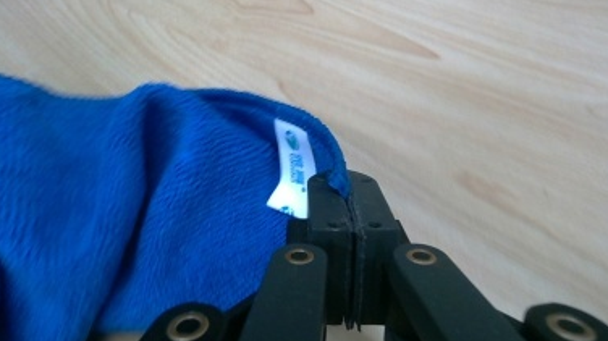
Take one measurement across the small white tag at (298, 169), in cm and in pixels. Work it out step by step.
Real span ≈ 1.1 cm
Opposite edges: (280, 168), (314, 171)
Apparent span = √((314 − 280)² + (171 − 168)²) = 34 px
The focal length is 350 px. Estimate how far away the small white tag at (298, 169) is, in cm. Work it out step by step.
Depth = focal length × real span / apparent span = 350 × 1.1 / 34 = 11.3 cm
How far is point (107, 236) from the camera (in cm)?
11.0
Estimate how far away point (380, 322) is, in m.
0.079
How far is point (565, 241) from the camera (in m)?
0.119
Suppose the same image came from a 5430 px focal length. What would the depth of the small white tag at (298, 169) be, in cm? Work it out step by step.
Depth = focal length × real span / apparent span = 5430 × 1.1 / 34 = 175.7 cm
